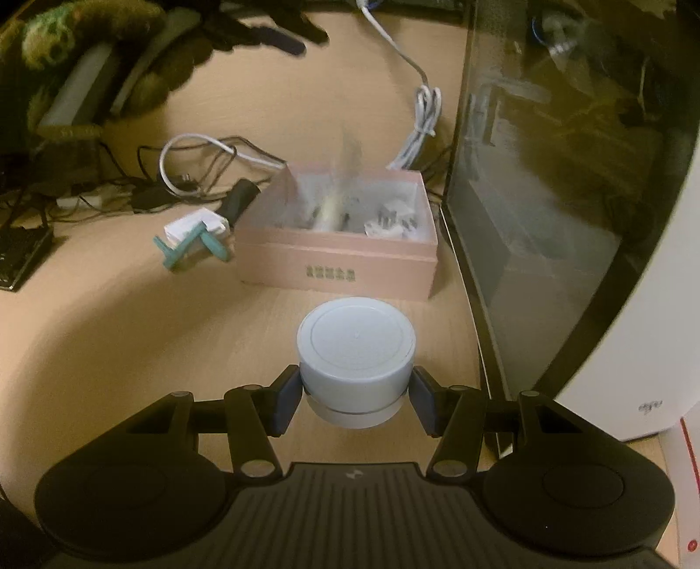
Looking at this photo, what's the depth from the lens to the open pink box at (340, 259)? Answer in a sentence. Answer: In this image, the depth of the open pink box at (340, 259) is roughly 12.2 inches.
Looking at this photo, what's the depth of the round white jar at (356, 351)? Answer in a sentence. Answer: In this image, the depth of the round white jar at (356, 351) is roughly 4.9 inches.
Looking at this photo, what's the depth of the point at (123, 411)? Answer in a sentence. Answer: In this image, the depth of the point at (123, 411) is roughly 8.2 inches.
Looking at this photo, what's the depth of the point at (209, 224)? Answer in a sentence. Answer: In this image, the depth of the point at (209, 224) is roughly 15.2 inches.
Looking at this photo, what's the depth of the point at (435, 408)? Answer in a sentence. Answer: In this image, the depth of the point at (435, 408) is roughly 3.9 inches.
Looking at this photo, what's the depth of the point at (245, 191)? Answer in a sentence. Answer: In this image, the depth of the point at (245, 191) is roughly 17.0 inches.
